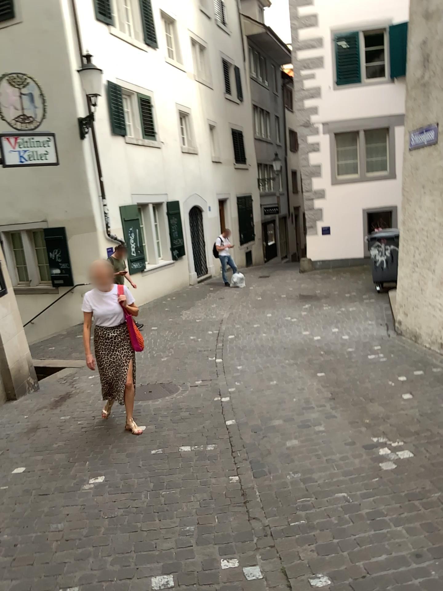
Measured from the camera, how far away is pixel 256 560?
247cm

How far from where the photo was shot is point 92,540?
9.05 feet

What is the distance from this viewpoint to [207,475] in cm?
349

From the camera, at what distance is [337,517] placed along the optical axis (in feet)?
9.06

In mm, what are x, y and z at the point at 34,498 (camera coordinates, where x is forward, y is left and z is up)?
(3330, 1269, -1384)

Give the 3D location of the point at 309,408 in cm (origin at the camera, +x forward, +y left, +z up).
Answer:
(461, -81, -107)

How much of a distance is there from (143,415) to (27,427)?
114 cm

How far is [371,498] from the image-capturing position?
9.51 ft

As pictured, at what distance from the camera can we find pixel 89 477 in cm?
358

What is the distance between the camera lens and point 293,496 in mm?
3061

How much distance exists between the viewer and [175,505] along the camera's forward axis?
308 cm

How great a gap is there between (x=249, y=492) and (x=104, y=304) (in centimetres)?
215

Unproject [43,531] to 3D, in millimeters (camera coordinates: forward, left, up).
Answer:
(2900, 1051, -1395)

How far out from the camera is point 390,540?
2488mm
